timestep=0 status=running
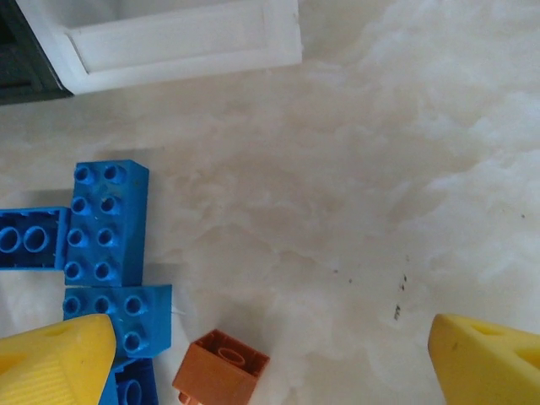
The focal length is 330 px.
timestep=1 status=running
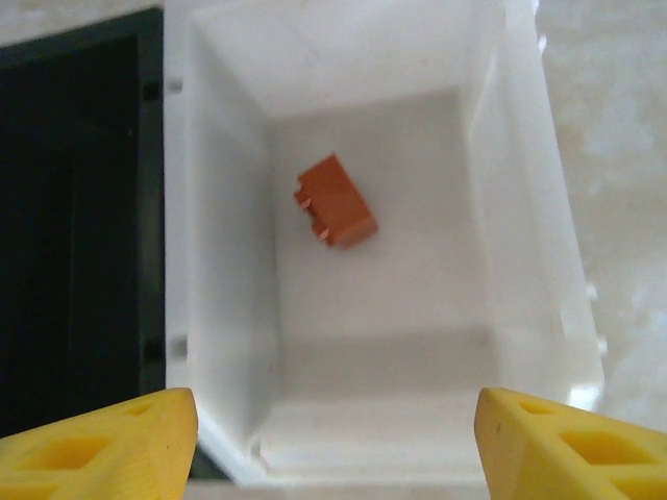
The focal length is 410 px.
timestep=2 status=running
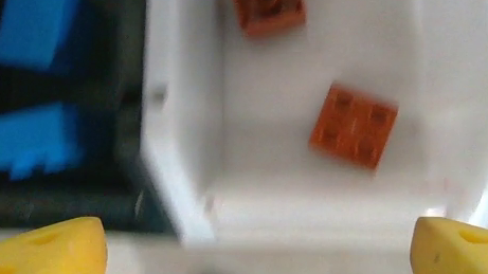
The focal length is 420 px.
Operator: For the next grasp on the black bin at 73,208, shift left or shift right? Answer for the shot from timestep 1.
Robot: Left, that's it.
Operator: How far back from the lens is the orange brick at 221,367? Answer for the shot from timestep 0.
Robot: That's 134mm.
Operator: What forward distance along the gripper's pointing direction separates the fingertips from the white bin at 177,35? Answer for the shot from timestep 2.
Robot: I'd say 69mm.
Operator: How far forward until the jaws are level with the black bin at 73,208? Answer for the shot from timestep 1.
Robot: Looks like 151mm.
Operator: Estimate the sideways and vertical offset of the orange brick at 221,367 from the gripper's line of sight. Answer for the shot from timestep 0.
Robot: Roughly 20mm to the left and 45mm down.
